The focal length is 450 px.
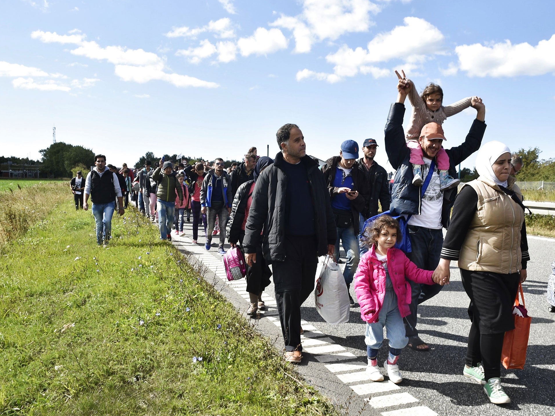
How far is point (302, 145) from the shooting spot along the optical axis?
4388 mm

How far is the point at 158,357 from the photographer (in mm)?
4145

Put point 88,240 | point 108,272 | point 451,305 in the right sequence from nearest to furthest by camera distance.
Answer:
point 451,305, point 108,272, point 88,240

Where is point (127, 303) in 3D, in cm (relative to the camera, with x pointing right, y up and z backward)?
(-195, -125, -584)

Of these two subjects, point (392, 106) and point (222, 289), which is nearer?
point (392, 106)

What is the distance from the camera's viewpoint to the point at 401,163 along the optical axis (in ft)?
14.0

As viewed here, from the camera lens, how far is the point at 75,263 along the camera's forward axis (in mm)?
8367

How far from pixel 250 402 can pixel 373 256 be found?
1.59 m

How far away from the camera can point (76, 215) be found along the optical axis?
1817cm

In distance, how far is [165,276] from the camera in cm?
728

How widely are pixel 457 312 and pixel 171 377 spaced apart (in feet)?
12.8

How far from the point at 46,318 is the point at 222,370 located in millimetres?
2754

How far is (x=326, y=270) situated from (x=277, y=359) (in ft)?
3.31

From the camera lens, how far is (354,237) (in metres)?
6.22

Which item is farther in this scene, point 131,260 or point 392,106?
point 131,260

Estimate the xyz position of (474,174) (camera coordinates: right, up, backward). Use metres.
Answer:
(24.60, 4.18, -55.58)

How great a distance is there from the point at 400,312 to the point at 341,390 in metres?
0.82

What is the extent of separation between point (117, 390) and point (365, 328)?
2866 millimetres

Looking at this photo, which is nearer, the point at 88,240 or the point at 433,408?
the point at 433,408

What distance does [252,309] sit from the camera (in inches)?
233

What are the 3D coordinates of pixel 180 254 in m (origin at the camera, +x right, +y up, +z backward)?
(-2.11, -1.02, -9.71)

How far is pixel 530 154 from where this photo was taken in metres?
59.8

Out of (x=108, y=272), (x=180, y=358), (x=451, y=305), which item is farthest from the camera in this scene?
(x=108, y=272)
